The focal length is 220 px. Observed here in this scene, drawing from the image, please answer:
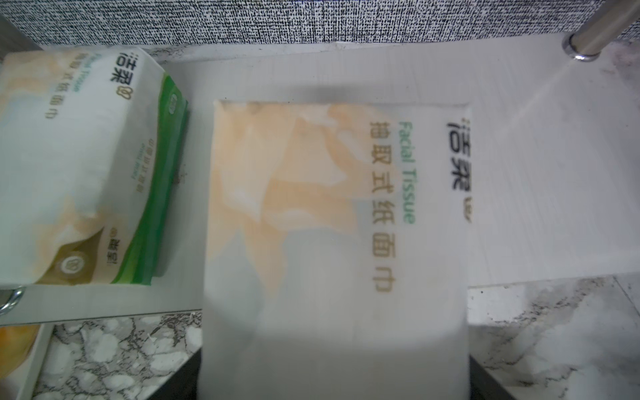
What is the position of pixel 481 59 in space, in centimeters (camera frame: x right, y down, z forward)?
(13.2, -11.5, 19.1)

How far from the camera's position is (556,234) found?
0.14 m

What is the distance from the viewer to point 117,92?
0.13m

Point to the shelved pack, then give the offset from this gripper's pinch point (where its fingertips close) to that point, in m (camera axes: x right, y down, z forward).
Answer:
(79, 155), offset (-0.127, -0.073, 0.020)

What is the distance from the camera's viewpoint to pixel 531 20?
11.45 inches

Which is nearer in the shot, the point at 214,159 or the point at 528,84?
the point at 214,159

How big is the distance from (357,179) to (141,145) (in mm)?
146

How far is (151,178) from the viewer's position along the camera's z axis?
14.5cm

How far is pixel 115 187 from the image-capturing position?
0.397ft

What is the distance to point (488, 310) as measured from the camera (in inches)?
7.52

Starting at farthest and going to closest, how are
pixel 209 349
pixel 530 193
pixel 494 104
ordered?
pixel 494 104 → pixel 530 193 → pixel 209 349

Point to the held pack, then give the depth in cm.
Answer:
(332, 225), 6.3 cm

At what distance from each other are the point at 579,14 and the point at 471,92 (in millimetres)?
274

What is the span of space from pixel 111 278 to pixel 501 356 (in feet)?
0.90

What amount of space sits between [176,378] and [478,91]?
23.8cm

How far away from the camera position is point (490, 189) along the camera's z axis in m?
0.15

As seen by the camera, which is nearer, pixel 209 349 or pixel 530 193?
pixel 209 349

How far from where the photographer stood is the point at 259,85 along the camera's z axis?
192 mm

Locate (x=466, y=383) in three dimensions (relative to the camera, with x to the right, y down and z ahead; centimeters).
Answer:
(3.8, 4.6, 6.1)
